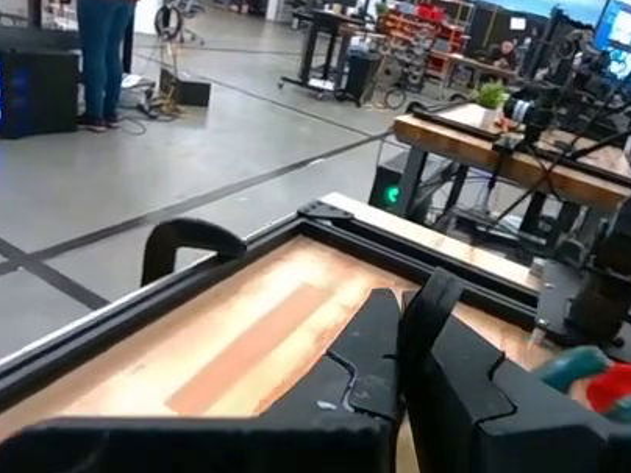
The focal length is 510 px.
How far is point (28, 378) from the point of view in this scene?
1.116ft

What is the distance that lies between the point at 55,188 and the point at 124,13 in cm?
114.2

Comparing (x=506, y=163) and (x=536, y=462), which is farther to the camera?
(x=506, y=163)

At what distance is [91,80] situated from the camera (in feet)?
10.25

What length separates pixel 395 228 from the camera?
0.73m

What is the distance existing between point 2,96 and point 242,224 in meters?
1.49

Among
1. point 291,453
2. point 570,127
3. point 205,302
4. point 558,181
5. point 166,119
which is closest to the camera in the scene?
point 291,453

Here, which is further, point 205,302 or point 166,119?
point 166,119

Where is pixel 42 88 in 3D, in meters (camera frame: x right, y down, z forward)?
(-1.528, -0.836, 2.937)

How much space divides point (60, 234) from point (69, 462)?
235.8cm

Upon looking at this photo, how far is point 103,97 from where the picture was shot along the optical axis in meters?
3.22

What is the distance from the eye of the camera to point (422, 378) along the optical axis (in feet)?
0.26

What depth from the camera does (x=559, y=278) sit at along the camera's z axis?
0.64 metres

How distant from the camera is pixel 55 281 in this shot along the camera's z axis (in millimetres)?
1862

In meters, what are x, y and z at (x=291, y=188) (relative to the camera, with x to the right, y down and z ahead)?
(-0.143, -0.300, 3.160)

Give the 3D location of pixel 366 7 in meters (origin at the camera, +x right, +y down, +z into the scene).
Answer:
(0.513, -2.289, 4.997)

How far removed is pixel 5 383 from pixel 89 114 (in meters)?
3.31

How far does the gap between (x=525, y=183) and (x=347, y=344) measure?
5.164ft

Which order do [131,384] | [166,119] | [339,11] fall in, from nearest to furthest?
[131,384]
[166,119]
[339,11]

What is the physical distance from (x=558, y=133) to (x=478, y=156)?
15.84 inches

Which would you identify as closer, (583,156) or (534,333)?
(534,333)

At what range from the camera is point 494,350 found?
7.5cm

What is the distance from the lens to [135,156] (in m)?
3.11
